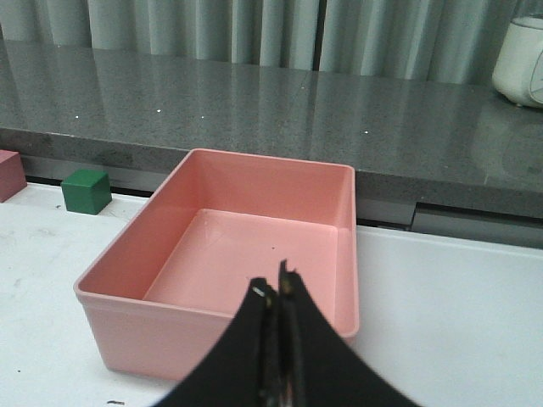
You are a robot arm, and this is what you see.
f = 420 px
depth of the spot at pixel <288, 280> 10.8 cm.
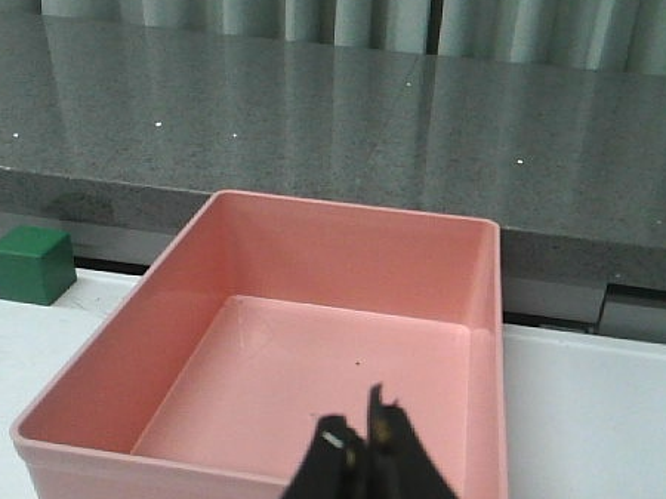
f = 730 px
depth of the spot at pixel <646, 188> 68.4 cm.
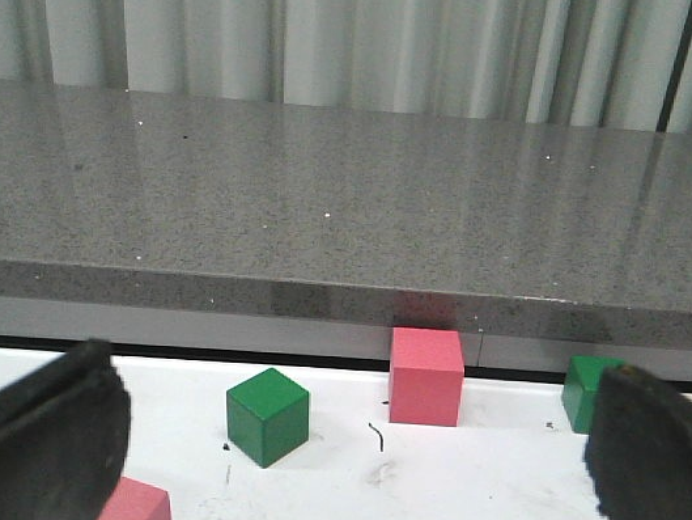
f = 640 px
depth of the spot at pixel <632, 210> 77.4 cm.
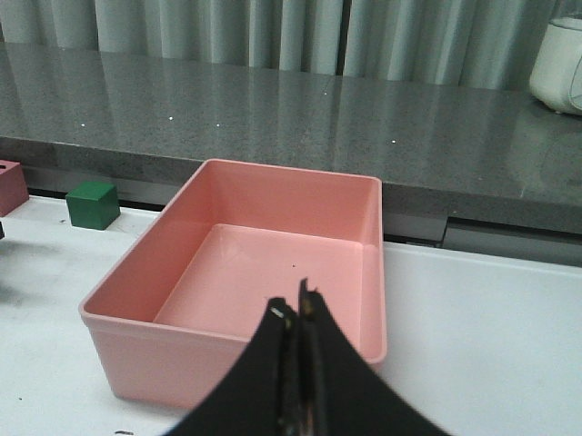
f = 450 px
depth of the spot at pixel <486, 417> 40.1 cm.
